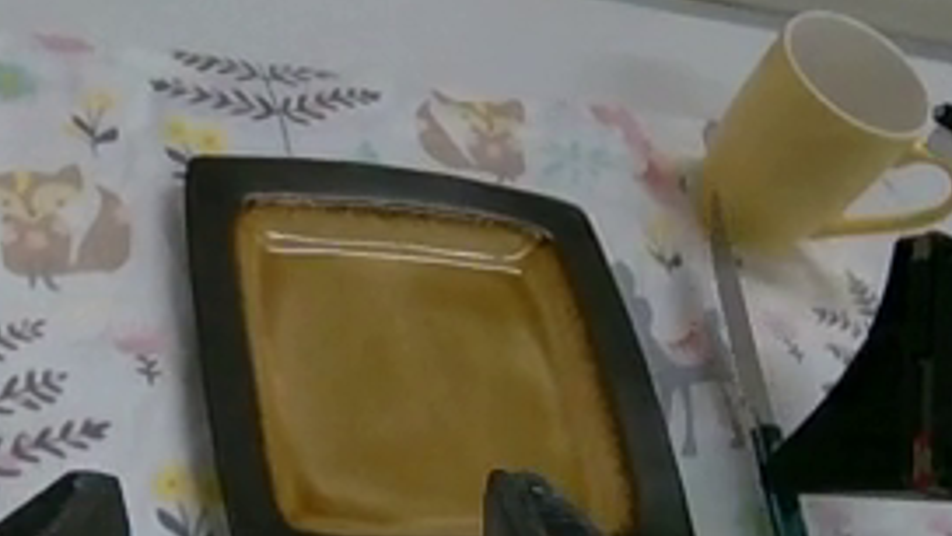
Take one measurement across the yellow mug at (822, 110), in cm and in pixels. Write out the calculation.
Physical size ≈ 10.7 cm
Opposite edges: (812, 12), (835, 231)
Size in the image = √((835 − 812)² + (231 − 12)²) = 220 px
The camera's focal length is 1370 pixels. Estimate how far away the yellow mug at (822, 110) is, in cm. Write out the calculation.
Distance from the camera = focal length × physical size ÷ size in the image = 1370 × 10.7 ÷ 220 = 66.6 cm
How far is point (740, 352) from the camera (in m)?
0.64
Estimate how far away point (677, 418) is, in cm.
60.3
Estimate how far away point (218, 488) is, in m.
0.48
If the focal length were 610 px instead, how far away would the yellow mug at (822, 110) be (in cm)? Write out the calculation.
Distance from the camera = focal length × physical size ÷ size in the image = 610 × 10.7 ÷ 220 = 29.7 cm
